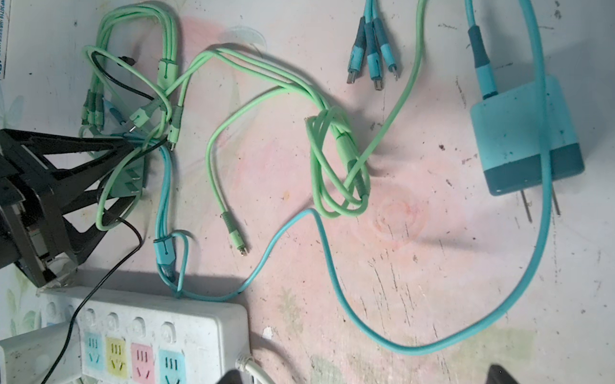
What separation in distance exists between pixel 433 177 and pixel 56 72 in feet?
1.596

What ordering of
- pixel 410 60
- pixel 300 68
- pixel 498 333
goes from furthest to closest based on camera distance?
pixel 300 68 > pixel 410 60 > pixel 498 333

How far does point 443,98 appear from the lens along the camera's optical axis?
18.2cm

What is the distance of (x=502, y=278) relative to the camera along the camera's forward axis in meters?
0.165

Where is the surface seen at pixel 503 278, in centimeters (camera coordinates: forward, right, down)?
(16.5, 11.0, 4.6)

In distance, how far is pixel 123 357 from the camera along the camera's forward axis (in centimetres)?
33.2

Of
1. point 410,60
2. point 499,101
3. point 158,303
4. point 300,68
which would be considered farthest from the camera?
point 158,303

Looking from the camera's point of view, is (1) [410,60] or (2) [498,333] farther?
(1) [410,60]

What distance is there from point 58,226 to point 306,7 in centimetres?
23.9

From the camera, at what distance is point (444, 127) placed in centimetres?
18.2

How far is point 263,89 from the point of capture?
0.868 feet

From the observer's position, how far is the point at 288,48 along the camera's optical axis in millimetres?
249

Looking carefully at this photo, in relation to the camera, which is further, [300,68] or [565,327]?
[300,68]

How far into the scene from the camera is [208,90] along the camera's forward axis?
0.301 metres

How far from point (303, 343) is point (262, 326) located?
0.134 feet

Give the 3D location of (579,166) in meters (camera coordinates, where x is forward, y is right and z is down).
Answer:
(0.124, 0.119, -0.010)

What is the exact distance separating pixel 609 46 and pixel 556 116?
0.049 metres

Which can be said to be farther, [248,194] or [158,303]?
[158,303]

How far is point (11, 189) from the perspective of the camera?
248mm

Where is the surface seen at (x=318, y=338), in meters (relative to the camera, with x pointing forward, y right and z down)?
(0.238, 0.010, 0.102)

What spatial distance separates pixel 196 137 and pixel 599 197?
11.81 inches

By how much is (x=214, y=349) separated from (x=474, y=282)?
0.195 metres

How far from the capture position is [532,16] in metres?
0.114
